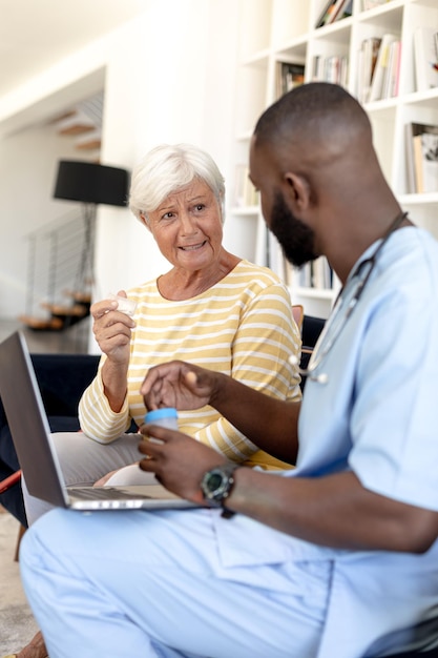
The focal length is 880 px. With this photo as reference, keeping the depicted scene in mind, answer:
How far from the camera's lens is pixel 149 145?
5.95 m

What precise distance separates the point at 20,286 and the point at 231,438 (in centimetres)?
1232

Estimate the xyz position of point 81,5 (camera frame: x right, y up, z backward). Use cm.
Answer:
(-104, 244, -667)

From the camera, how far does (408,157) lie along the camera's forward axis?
3592 mm

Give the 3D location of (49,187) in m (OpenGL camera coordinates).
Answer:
(-2.64, 2.20, -13.74)

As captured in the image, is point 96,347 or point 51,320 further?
point 51,320

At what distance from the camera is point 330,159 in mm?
1181

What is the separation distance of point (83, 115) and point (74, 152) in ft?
6.53

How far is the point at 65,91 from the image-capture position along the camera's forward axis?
878cm

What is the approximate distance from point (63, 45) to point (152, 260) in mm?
3277

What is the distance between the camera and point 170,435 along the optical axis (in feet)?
4.03

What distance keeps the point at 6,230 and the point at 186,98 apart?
8782 millimetres

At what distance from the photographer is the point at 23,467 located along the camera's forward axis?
4.99ft

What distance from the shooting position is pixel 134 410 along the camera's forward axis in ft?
6.86

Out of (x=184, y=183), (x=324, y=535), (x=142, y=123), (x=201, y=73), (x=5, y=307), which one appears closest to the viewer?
(x=324, y=535)

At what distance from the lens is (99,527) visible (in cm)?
123

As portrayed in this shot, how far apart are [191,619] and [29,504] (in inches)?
29.8

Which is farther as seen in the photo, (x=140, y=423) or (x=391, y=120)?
(x=391, y=120)

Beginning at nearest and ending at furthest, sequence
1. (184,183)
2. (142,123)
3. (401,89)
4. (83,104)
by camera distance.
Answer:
(184,183)
(401,89)
(142,123)
(83,104)

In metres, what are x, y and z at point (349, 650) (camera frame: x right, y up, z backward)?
(0.17, -0.42, -1.15)

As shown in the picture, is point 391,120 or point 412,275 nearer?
point 412,275

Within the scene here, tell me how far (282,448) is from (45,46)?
731 centimetres

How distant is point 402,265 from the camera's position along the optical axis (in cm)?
113
